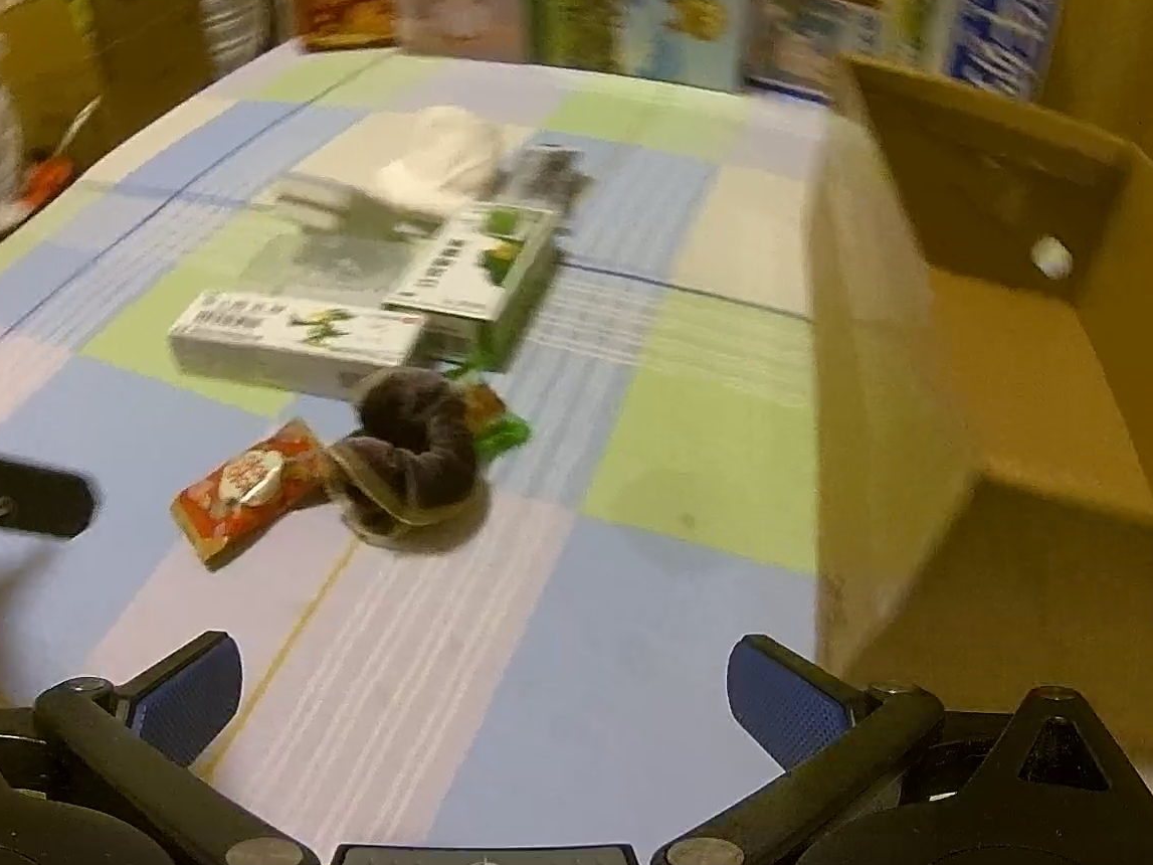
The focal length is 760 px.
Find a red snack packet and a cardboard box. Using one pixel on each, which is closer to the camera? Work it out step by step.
Red snack packet: at (247, 492), depth ≈ 29.1 cm
Cardboard box: at (963, 401), depth ≈ 15.3 cm
Comparison: 15.3 < 29.1
Closer to the camera: cardboard box
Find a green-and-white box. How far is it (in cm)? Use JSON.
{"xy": [310, 347], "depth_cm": 33.8}
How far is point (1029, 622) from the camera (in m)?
0.163
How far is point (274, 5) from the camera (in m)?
1.509
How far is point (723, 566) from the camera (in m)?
0.280
